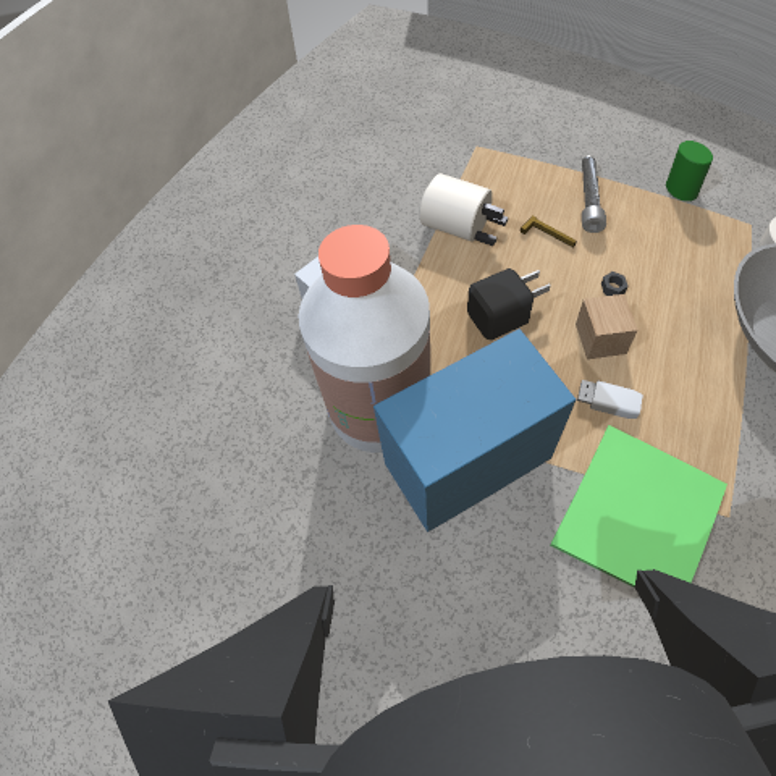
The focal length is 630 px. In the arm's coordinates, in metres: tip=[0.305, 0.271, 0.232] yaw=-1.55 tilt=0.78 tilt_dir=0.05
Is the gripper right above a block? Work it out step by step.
Block: pixel (472, 427)
Spot straight below the gripper: (460, 652)
Error right in the image ≈ 0.007 m
Error up in the image ≈ 0.096 m
Image right, in the arm's axes = (cos(yaw), sin(yaw)) = (cos(-1.55), sin(-1.55)) = (0.021, -1.000)
Image up, in the arm's axes = (-sin(yaw), cos(yaw)) = (1.000, 0.021)
Move = error right × image right + error up × image up = 0.007 × (0.021, -1.000) + 0.096 × (1.000, 0.021) = (0.096, -0.005) m
Goal = tip + move = (0.305, 0.271) + (0.096, -0.005) = (0.401, 0.266) m
Length of the move = √(0.096² + (-0.005)²) = 0.096 m
Lined up (within 0.02 m)? 0.096 ≥ 0.02, so no
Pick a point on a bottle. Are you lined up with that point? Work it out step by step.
Bottle: pixel (364, 330)
Spot straight below the gripper: (460, 652)
Error right in the image ≈ -0.039 m
Error up in the image ≈ 0.127 m
Image right, in the arm's axes = (cos(yaw), sin(yaw)) = (cos(-1.55), sin(-1.55)) = (0.021, -1.000)
Image up, in the arm's axes = (-sin(yaw), cos(yaw)) = (1.000, 0.021)
Move = error right × image right + error up × image up = -0.039 × (0.021, -1.000) + 0.127 × (1.000, 0.021) = (0.126, 0.042) m
Goal = tip + move = (0.305, 0.271) + (0.126, 0.042) = (0.431, 0.313) m
Length of the move = √(0.126² + 0.042²) = 0.133 m
Lined up (within 0.02 m)? 0.133 ≥ 0.02, so no
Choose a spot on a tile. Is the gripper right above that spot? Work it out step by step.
Tile: pixel (639, 511)
Spot straight below the gripper: (460, 652)
Error right in the image ≈ 0.106 m
Error up in the image ≈ 0.072 m
Image right, in the arm's axes = (cos(yaw), sin(yaw)) = (cos(-1.55), sin(-1.55)) = (0.021, -1.000)
Image up, in the arm's axes = (-sin(yaw), cos(yaw)) = (1.000, 0.021)
Move = error right × image right + error up × image up = 0.106 × (0.021, -1.000) + 0.072 × (1.000, 0.021) = (0.074, -0.104) m
Goal = tip + move = (0.305, 0.271) + (0.074, -0.104) = (0.379, 0.167) m
Length of the move = √(0.074² + (-0.104)²) = 0.128 m
Lined up (within 0.02 m)? 0.128 ≥ 0.02, so no
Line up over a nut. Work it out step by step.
Nut: pixel (616, 280)
Spot straight below the gripper: (460, 652)
Error right in the image ≈ 0.122 m
Error up in the image ≈ 0.238 m
Image right, in the arm's axes = (cos(yaw), sin(yaw)) = (cos(-1.55), sin(-1.55)) = (0.021, -1.000)
Image up, in the arm's axes = (-sin(yaw), cos(yaw)) = (1.000, 0.021)
Move = error right × image right + error up × image up = 0.122 × (0.021, -1.000) + 0.238 × (1.000, 0.021) = (0.241, -0.117) m
Goal = tip + move = (0.305, 0.271) + (0.241, -0.117) = (0.546, 0.154) m
Length of the move = √(0.241² + (-0.117)²) = 0.268 m
Lined up already (within 0.02 m)? 0.268 ≥ 0.02, so no
